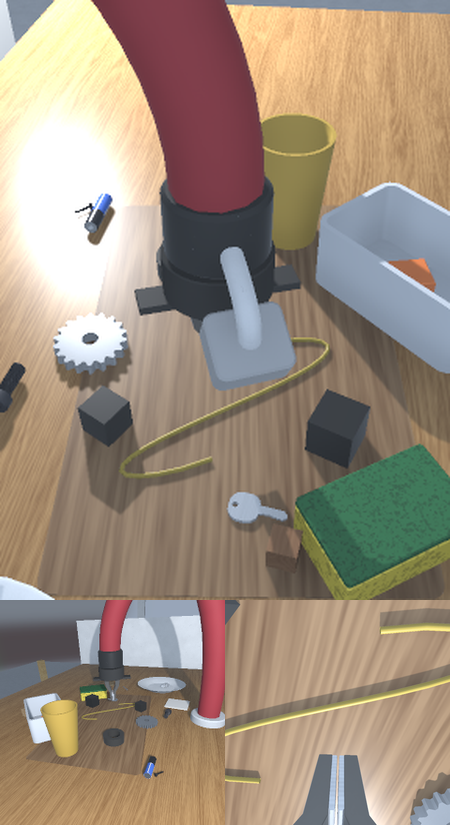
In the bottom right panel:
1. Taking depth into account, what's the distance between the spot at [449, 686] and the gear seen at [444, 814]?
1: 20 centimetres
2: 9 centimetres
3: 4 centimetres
2
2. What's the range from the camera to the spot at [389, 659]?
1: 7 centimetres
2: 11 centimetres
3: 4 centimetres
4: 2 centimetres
2
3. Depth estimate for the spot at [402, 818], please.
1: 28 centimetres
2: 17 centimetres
2
